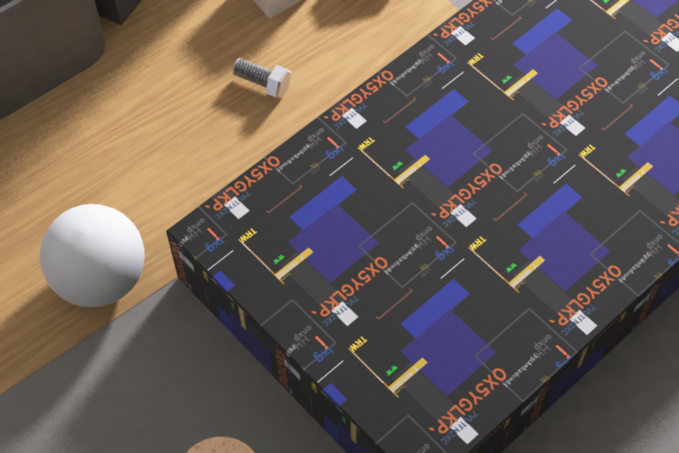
Q1. Estimate the camera's range to the bolt near <264, 76>. Reply in plain English.
A1. 31.3 inches.

Q2. Please tell me the depth of the ball near <92, 255> as seen from the camera. Reply in plain English.
A2. It's roughly 27.0 inches from the lens.

Q3. Guess how far the spot at <345, 32> is from the lens. Reply in plain English.
A3. Estimated at 32.6 inches.

Q4. If I'm looking through this camera, how far away is the spot at <378, 112>? Reply in plain English.
A4. 28.7 inches from the camera.

